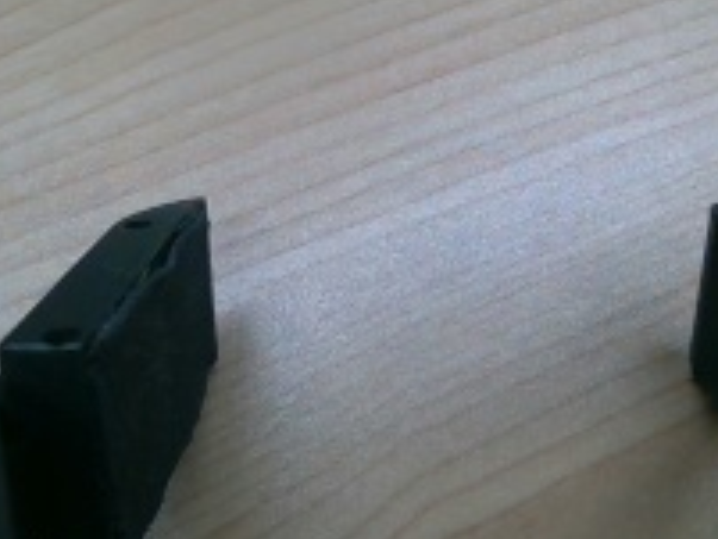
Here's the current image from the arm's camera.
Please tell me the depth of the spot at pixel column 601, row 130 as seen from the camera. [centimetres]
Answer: ~12.3 cm
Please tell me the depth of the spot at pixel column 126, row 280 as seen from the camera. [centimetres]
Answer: ~7.4 cm
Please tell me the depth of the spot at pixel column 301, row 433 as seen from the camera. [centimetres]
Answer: ~10.3 cm
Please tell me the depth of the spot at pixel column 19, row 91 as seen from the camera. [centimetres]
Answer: ~12.9 cm
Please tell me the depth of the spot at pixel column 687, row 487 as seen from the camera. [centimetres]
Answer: ~9.9 cm
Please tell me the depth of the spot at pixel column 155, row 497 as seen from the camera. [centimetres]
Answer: ~7.7 cm
